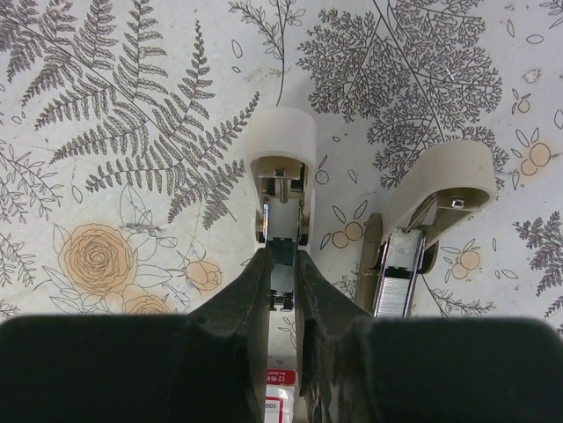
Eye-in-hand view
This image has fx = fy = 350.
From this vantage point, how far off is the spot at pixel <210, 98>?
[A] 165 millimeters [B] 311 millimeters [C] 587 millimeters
[A]
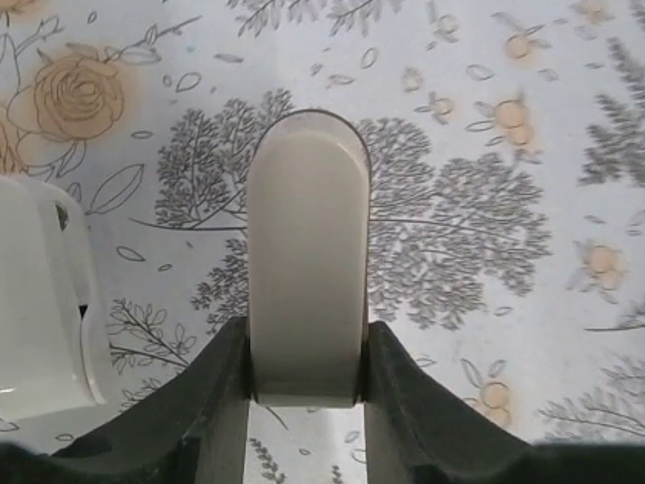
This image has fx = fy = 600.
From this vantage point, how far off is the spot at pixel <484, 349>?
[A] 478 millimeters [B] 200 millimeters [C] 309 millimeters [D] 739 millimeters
[B]
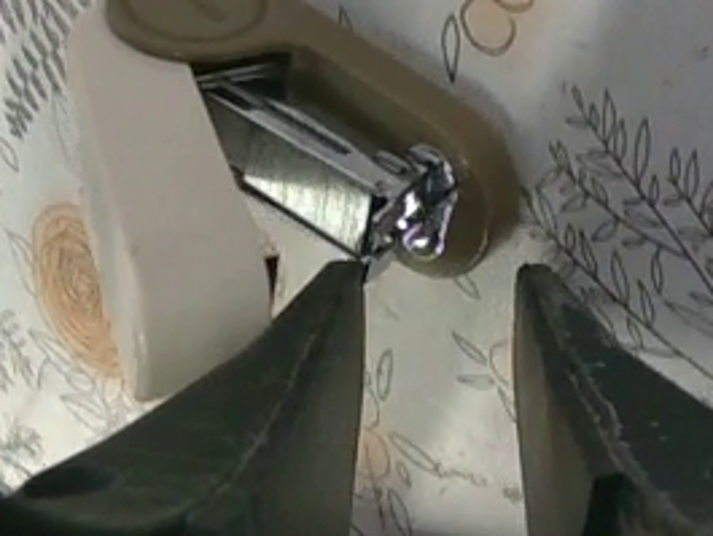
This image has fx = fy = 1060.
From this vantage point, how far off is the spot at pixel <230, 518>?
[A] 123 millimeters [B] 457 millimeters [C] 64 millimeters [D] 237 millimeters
[C]
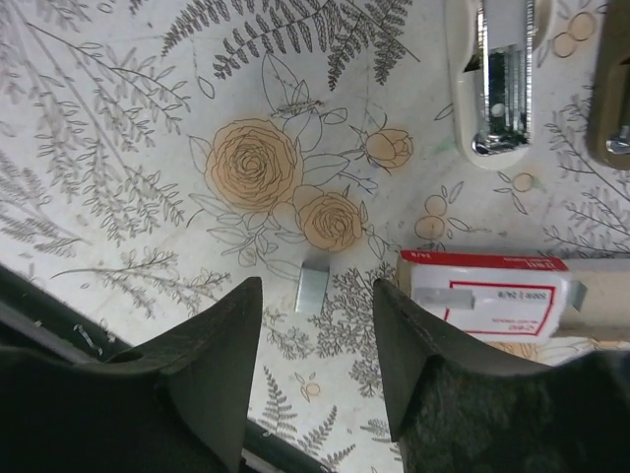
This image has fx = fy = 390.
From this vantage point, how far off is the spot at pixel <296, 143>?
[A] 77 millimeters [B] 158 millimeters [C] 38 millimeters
[B]
